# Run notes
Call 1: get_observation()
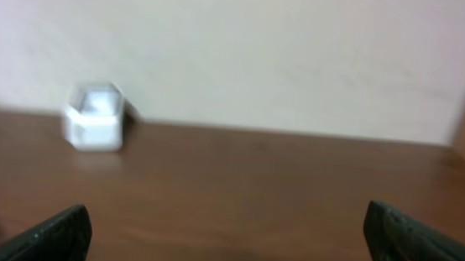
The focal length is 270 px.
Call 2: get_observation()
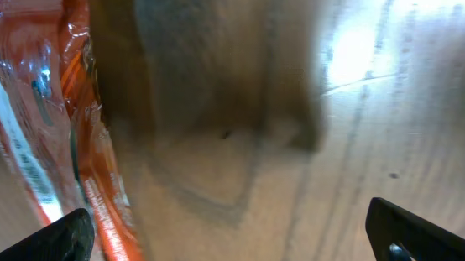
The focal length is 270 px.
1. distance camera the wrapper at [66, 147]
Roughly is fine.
about 98mm
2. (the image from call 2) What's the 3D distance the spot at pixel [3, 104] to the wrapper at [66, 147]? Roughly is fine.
about 24mm
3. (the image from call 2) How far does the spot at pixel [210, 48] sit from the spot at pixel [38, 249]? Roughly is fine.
about 76mm
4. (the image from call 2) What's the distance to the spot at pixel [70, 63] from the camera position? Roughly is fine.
about 86mm
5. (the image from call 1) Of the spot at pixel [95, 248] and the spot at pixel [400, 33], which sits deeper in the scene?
the spot at pixel [400, 33]
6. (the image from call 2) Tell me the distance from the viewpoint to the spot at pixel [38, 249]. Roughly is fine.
about 68mm
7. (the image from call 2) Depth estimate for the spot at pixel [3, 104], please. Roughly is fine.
about 88mm
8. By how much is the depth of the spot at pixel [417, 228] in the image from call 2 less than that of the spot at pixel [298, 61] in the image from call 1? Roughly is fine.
483mm
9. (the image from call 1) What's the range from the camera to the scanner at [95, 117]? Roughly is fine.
about 459mm
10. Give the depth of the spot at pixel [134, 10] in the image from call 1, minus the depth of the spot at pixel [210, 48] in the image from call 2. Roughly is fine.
429mm
